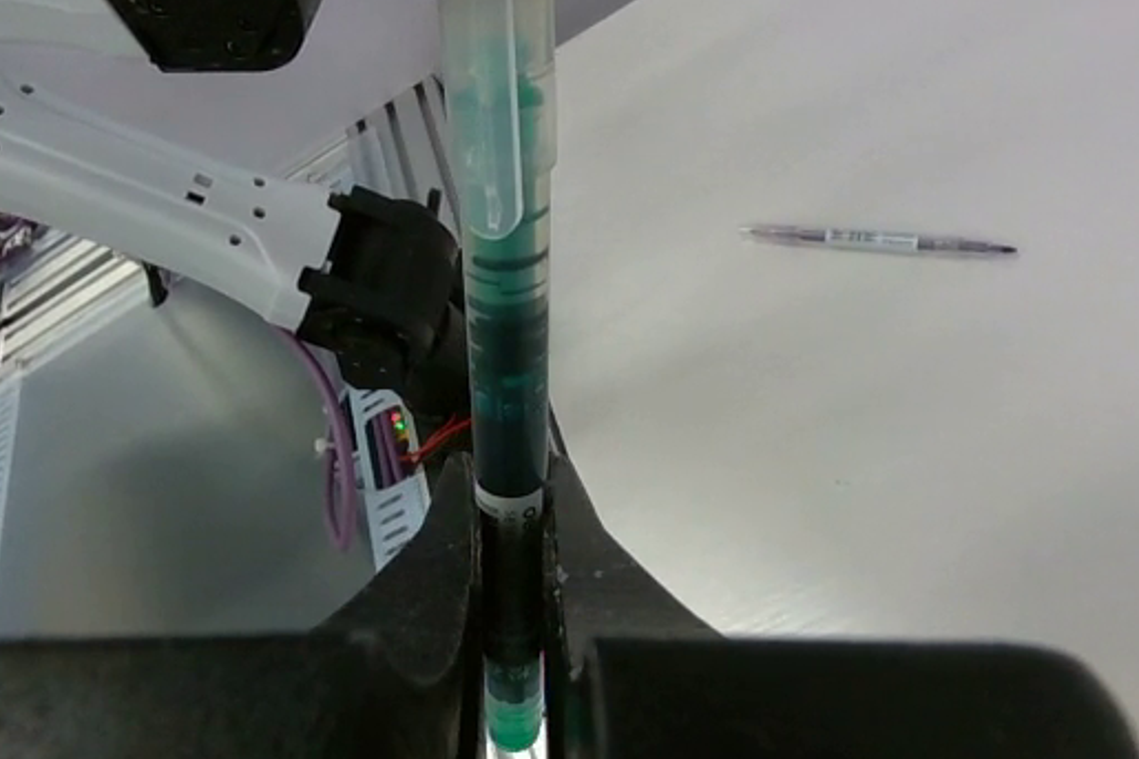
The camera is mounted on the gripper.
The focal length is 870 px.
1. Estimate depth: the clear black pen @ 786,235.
19.6 in
